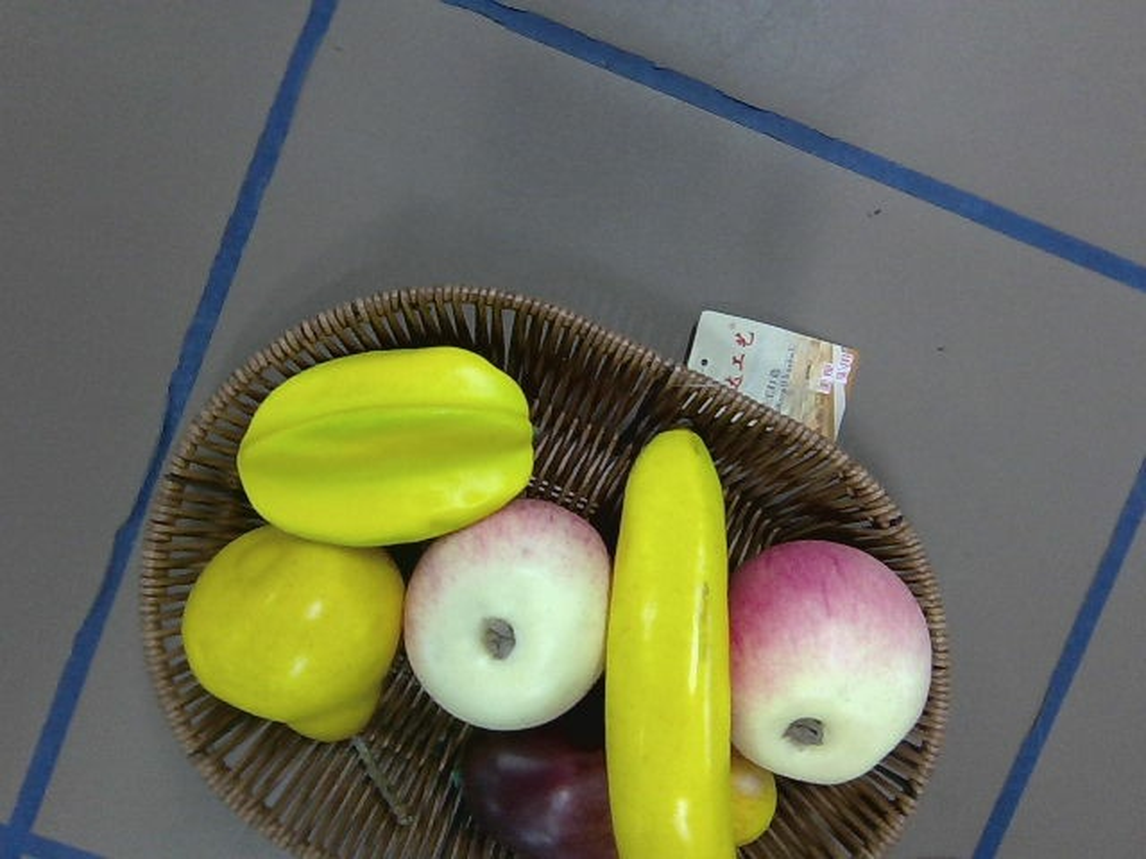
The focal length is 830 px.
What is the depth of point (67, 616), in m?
0.346
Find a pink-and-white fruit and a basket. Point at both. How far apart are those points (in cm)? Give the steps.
Pink-and-white fruit: at (826, 625), depth ~ 27.3 cm
Basket: at (602, 392), depth ~ 32.4 cm
Difference across the image ~ 10.7 cm
Depth difference = 32.4 - 27.3 = 5.1 cm
Total distance = sqrt(difference across the image**2 + depth difference**2) = sqrt(10.7**2 + 5.1**2) = 11.9 cm
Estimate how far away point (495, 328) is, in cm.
30.9
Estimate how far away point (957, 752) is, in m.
0.369
